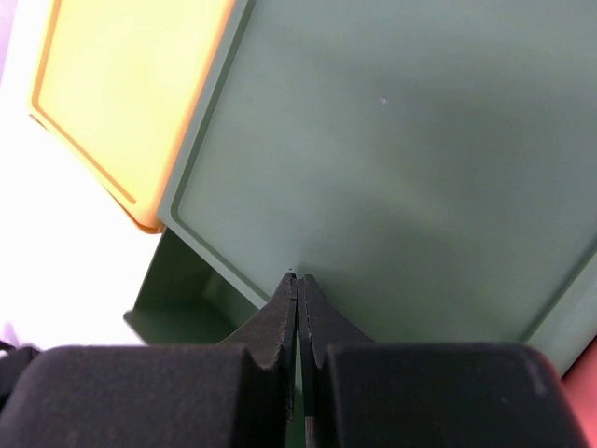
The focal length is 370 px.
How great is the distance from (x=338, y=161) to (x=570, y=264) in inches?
3.30

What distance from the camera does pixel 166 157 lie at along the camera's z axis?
0.197m

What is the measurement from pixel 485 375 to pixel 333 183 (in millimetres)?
118

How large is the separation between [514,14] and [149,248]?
303 mm

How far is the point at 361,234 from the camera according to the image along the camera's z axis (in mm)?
139

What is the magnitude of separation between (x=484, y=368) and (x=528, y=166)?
0.321 ft

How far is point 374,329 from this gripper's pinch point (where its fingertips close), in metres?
0.035

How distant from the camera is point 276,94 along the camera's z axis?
0.530 ft

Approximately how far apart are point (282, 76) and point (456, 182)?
0.088m

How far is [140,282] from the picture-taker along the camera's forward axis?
33.0cm

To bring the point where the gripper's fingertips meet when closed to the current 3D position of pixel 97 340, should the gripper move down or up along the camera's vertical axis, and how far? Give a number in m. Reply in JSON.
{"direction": "down", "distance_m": 0.092}

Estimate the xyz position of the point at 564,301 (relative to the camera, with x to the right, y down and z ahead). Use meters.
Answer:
(0.074, 0.021, 0.103)

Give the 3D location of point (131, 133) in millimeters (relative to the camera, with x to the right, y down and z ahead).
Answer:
(-105, -57, 219)

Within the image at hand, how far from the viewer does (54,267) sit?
0.417 metres

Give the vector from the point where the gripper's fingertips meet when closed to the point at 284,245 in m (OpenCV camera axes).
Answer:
(-0.006, -0.014, 0.010)

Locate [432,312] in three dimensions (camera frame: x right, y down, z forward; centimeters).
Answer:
(4.3, 2.8, 12.4)

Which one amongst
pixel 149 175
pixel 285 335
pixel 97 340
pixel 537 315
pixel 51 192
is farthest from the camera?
pixel 51 192

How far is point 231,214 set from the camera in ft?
0.574

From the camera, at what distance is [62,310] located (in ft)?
1.335

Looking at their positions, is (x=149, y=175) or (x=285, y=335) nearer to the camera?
(x=285, y=335)

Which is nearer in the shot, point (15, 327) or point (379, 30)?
point (379, 30)

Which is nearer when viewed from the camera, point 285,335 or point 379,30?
point 285,335

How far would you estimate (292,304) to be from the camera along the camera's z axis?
0.108 metres

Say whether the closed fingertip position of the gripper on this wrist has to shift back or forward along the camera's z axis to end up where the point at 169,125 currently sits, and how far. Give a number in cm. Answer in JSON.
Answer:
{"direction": "forward", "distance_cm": 4.9}

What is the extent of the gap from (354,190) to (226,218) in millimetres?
68

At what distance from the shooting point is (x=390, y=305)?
0.133m

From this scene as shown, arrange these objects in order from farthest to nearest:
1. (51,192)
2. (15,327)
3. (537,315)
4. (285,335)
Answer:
(15,327), (51,192), (537,315), (285,335)
